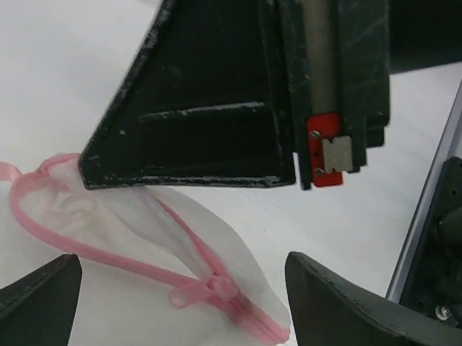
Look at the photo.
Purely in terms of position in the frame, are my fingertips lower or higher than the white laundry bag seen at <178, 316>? higher
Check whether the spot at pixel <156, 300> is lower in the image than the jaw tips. yes
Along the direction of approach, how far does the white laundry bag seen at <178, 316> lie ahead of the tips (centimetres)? 7 cm
